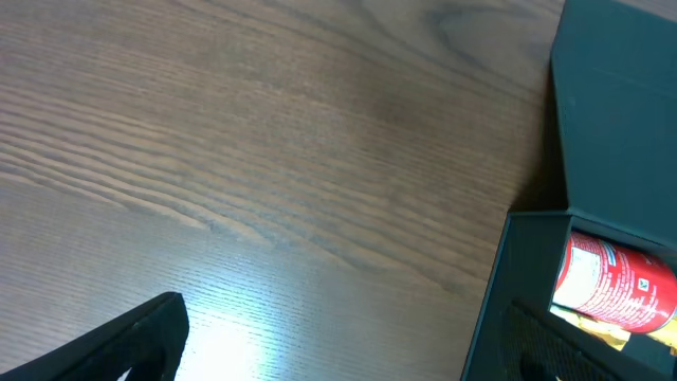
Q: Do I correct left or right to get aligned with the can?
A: right
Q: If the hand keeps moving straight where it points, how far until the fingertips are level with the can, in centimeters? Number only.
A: 13
